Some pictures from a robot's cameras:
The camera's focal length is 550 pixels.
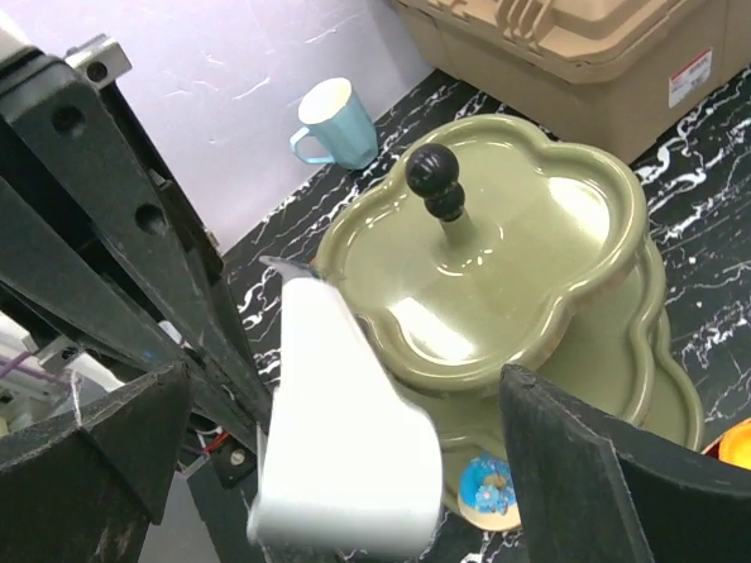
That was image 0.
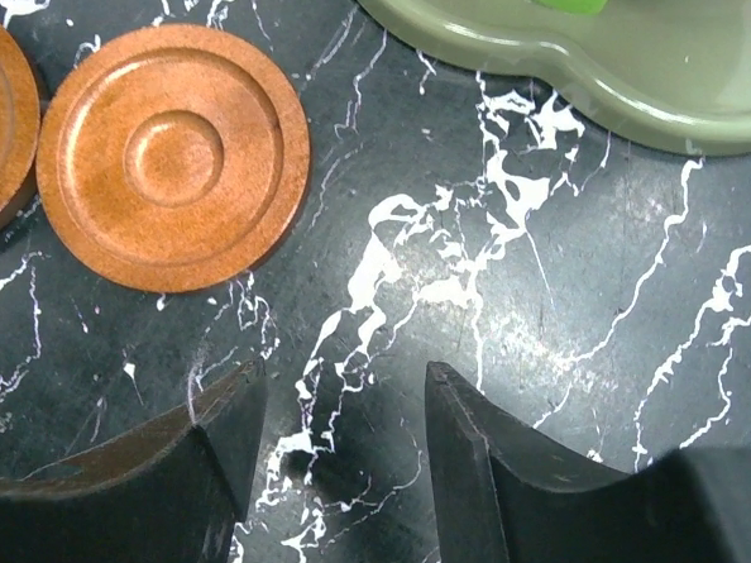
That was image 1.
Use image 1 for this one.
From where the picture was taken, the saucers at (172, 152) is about 221 millimetres away.
